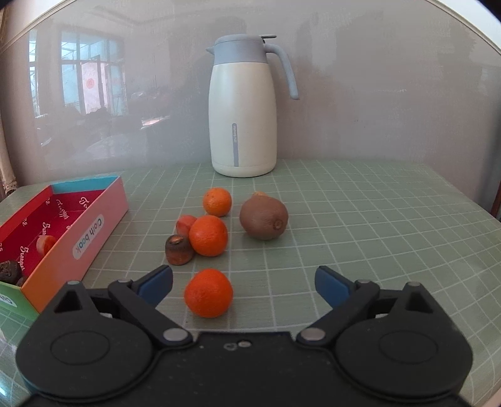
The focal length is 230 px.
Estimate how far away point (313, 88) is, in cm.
44.2
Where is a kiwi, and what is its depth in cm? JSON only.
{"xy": [264, 219], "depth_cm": 23.7}
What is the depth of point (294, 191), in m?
0.361
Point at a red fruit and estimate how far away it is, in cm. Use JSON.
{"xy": [185, 224], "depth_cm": 24.4}
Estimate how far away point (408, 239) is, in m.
0.241
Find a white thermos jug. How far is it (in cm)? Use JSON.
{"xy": [244, 103], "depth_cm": 35.2}
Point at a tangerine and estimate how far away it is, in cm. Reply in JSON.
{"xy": [208, 293], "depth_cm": 15.8}
